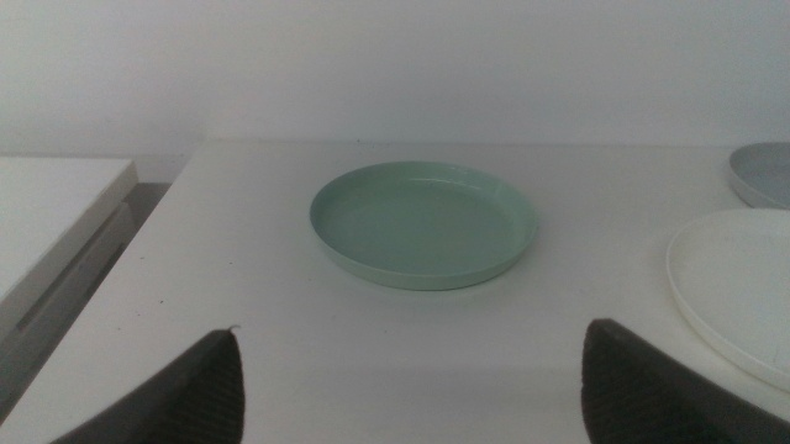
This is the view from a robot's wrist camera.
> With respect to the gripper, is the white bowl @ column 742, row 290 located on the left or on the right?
right
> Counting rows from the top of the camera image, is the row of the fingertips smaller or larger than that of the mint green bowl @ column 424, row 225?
larger
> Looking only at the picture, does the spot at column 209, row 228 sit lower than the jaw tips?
no
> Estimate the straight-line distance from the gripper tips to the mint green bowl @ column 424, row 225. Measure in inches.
14.1 in
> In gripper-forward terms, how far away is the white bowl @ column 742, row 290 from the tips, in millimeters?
261 mm
